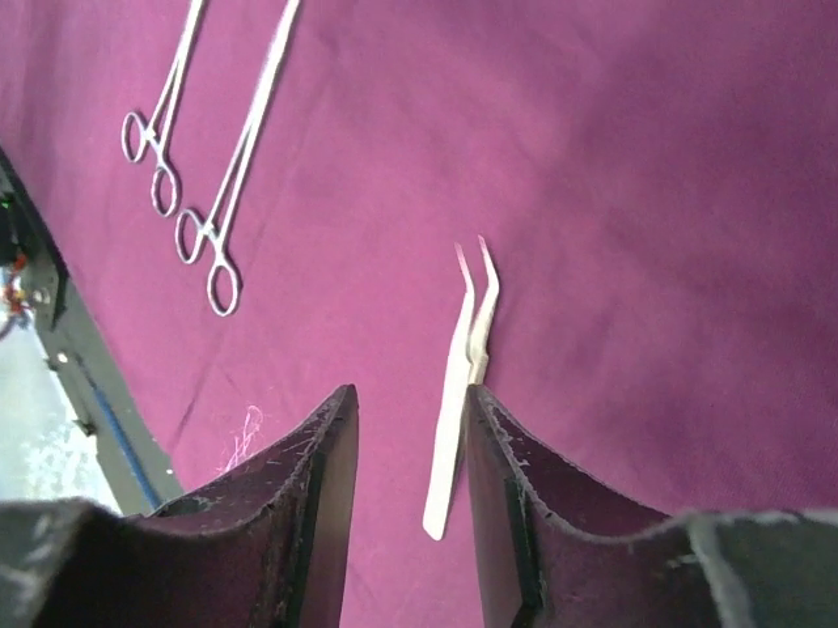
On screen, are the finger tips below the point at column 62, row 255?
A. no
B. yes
B
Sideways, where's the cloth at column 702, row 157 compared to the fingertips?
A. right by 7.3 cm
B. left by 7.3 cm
A
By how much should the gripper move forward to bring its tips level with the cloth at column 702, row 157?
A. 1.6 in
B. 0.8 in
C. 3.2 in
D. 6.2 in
A
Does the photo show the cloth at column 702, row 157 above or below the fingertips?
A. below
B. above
B
